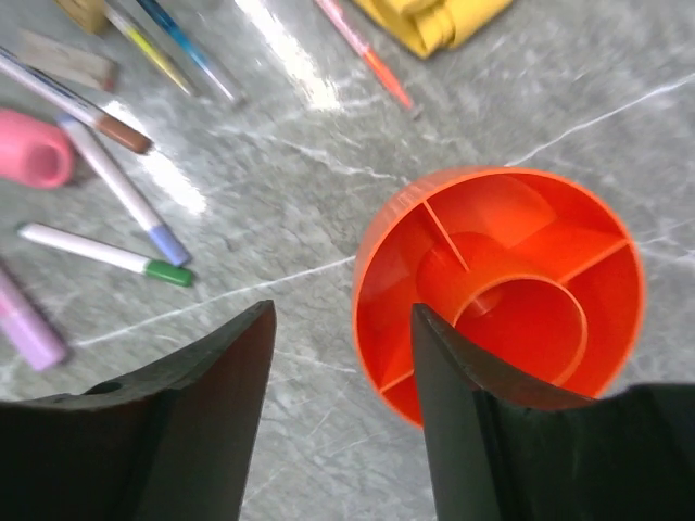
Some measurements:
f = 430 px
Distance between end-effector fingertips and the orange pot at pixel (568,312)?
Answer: About 0.116 m straight-line.
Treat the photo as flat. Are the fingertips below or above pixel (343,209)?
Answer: The fingertips appear below pixel (343,209) in the photo.
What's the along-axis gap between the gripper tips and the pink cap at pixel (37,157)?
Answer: It's 0.131 m.
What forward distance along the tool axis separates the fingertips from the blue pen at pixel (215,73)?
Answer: 0.192 m from the fingertips.
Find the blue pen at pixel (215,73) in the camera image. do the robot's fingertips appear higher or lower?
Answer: In the camera image, the robot's fingertips appear lower than the blue pen at pixel (215,73).
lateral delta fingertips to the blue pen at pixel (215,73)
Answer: It's 0.089 m left.
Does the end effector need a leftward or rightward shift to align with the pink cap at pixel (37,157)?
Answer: From what I can see, left.
